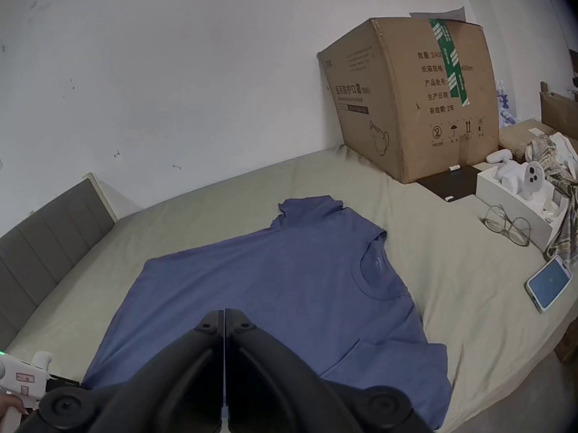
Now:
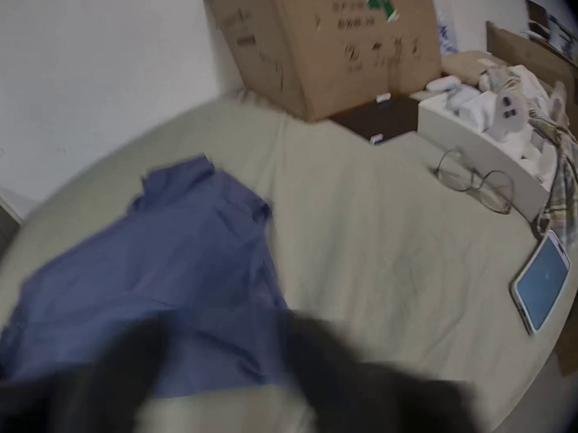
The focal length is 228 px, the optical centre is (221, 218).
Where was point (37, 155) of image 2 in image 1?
[151, 165]
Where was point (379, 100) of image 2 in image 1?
[451, 169]
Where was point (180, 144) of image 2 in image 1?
[301, 184]
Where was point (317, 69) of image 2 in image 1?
[414, 144]
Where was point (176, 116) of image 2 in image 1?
[285, 160]
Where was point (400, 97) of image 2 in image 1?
[466, 167]
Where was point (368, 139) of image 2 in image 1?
[443, 198]
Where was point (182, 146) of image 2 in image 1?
[304, 186]
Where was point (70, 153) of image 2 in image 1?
[184, 172]
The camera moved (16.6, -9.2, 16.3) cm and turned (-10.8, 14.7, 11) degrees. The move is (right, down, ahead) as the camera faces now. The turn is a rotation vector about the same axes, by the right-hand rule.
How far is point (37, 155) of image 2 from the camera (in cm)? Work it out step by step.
Same point in image 1: (151, 165)
Lens distortion: too large to triangulate
Depth ≈ 89.4 cm
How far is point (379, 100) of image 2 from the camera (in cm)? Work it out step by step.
Same point in image 1: (451, 169)
Lens distortion: too large to triangulate
Depth ≈ 42.9 cm
